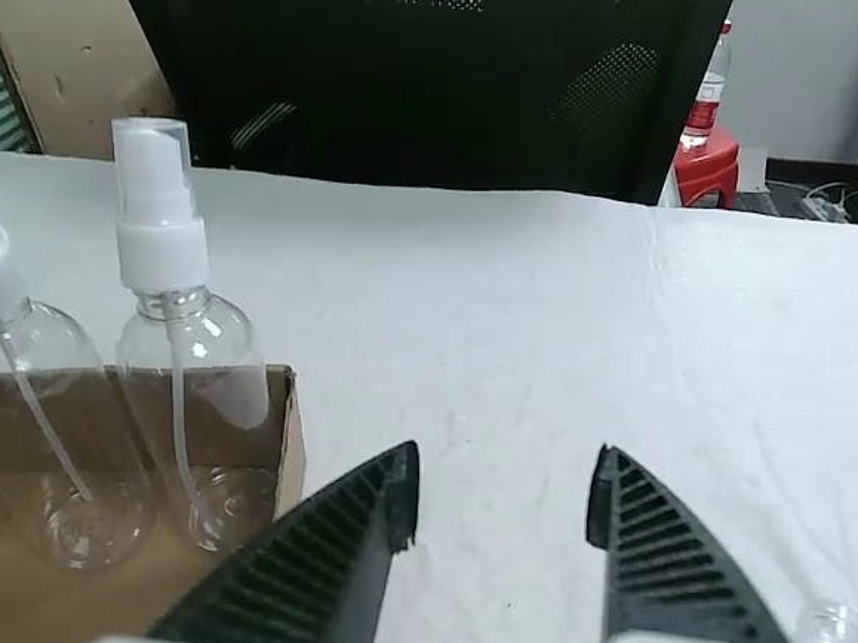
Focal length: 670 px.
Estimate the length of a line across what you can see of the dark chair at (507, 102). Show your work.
True span ≈ 45.1 cm
Endpoints: (175, 102), (692, 102)
Apparent span = 692 − 175 = 517 px
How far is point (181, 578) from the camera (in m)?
0.236
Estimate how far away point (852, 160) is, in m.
1.921
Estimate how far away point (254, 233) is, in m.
0.408
